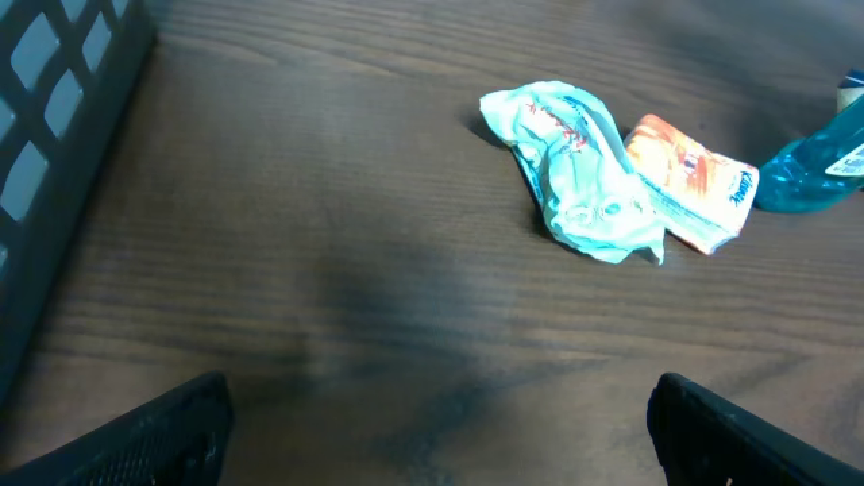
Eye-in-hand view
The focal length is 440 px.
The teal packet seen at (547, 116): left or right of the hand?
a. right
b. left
a. right
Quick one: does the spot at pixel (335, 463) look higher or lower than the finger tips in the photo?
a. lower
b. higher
a. lower
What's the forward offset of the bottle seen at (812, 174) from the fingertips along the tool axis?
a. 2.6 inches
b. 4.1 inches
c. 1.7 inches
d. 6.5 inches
d. 6.5 inches
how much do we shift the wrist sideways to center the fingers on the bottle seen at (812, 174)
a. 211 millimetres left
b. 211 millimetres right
b. 211 millimetres right
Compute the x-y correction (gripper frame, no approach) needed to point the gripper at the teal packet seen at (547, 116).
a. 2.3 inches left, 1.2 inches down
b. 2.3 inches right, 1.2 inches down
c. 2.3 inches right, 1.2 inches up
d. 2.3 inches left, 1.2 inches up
c. 2.3 inches right, 1.2 inches up
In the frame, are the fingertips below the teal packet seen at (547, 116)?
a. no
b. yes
b. yes
